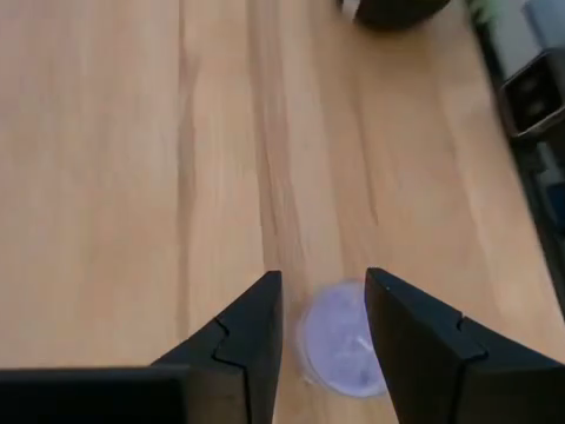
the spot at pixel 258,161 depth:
25.4 cm
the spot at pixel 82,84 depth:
25.5 cm
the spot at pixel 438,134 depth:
28.6 cm
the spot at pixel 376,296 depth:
9.4 cm
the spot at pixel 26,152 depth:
23.1 cm
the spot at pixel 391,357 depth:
8.6 cm
